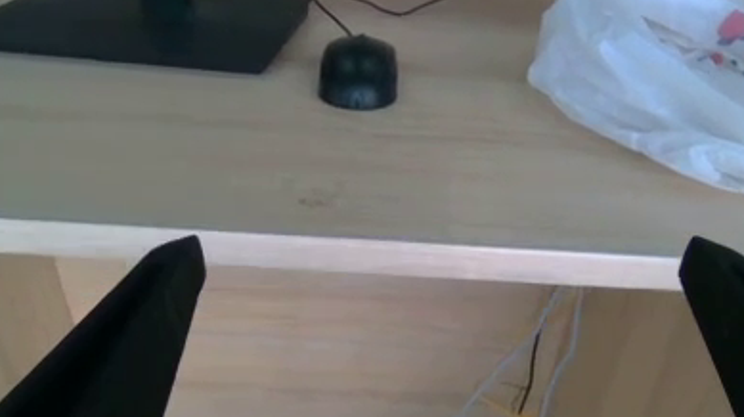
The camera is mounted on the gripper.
How much is the width of the mouse?
Answer: Best guess: 46 millimeters.
How far from the camera would you say the mouse is?
Answer: Roughly 375 millimeters from the viewpoint.
